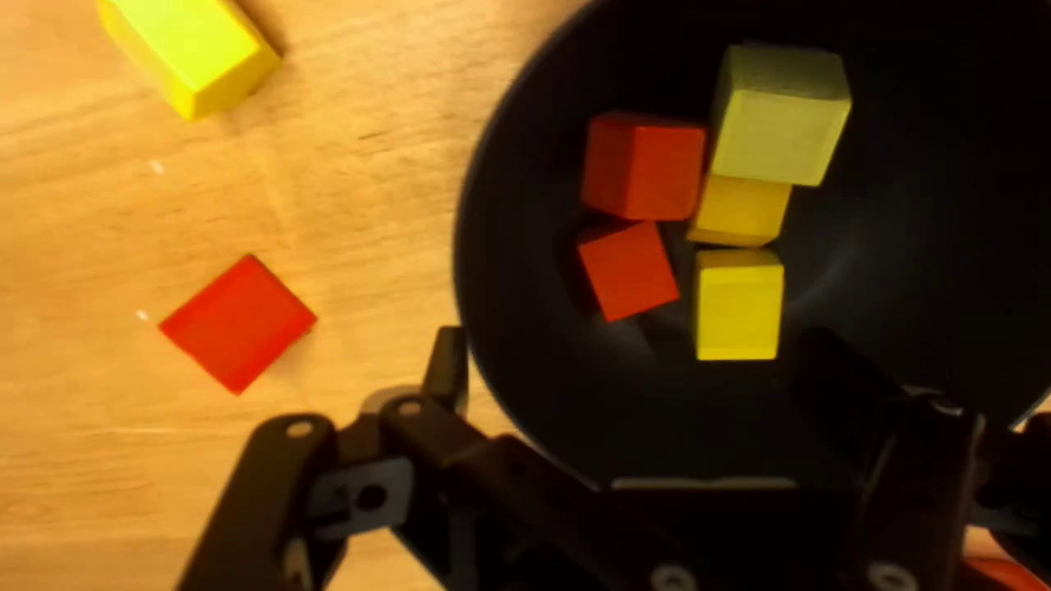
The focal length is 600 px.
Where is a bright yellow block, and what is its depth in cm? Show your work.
Pixel: (738, 311)
Edges: (739, 249), (739, 359)
Apparent size = 359 - 249 = 110 px
Physical size ≈ 3.8 cm
Depth = focal length · physical size / apparent size = 600 · 3.8 / 110 = 20.7 cm
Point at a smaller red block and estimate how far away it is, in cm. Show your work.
Pixel: (630, 272)
Edges: (591, 285), (667, 257)
Apparent size = √((667 - 591)² + (285 - 257)²) = 81 px
Physical size ≈ 2.7 cm
Depth = focal length · physical size / apparent size = 600 · 2.7 / 81 = 20.0 cm
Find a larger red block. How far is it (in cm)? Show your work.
Pixel: (644, 168)
Edges: (584, 159), (703, 177)
Apparent size = √((703 - 584)² + (177 - 159)²) = 120 px
Physical size ≈ 3.7 cm
Depth = focal length · physical size / apparent size = 600 · 3.7 / 120 = 18.5 cm
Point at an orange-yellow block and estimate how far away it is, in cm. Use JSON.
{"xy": [744, 210], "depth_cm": 19.5}
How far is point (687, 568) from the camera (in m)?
0.069
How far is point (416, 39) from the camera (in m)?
0.211
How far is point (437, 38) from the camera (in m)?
0.210
